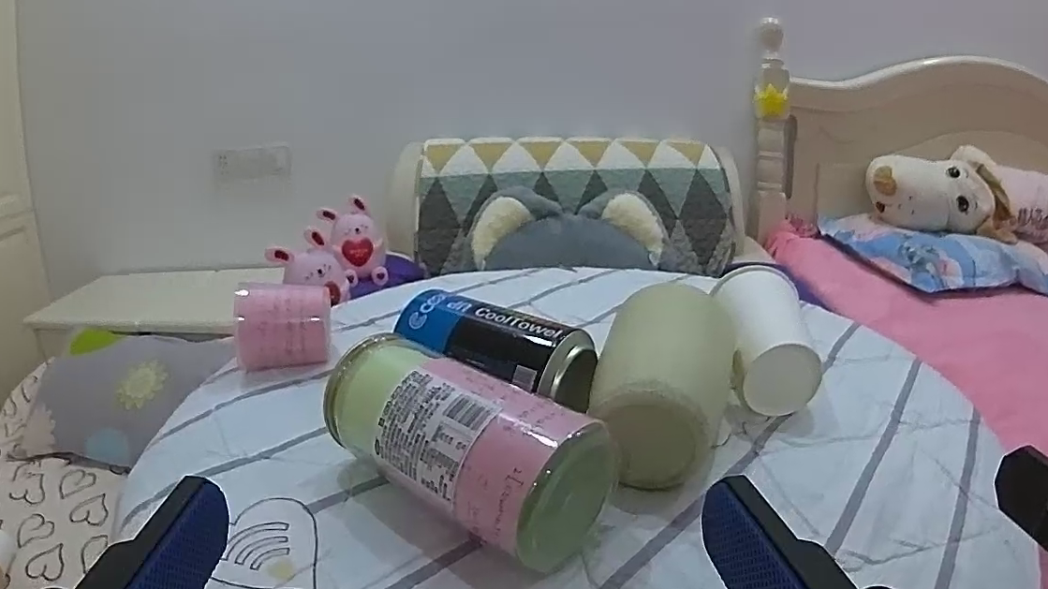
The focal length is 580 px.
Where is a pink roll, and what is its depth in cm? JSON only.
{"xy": [278, 321], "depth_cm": 38.1}
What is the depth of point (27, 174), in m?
1.526
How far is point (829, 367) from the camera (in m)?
0.352
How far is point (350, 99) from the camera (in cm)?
131.2
